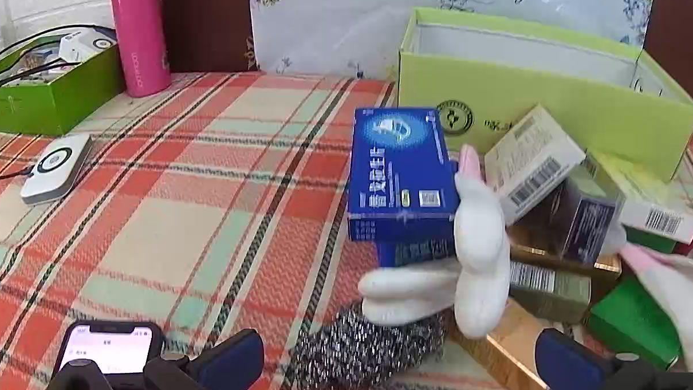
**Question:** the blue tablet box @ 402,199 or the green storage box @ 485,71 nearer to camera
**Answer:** the blue tablet box

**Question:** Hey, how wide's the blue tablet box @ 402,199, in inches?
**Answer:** 2.2 in

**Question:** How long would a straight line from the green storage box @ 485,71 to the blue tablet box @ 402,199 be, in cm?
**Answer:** 16.6 cm

